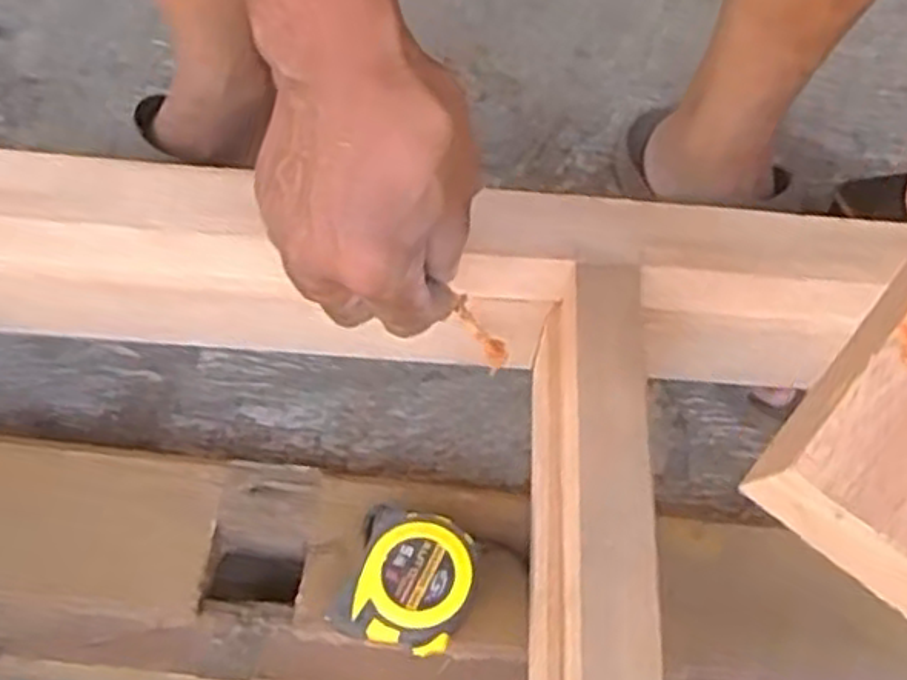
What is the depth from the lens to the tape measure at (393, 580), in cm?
49.5
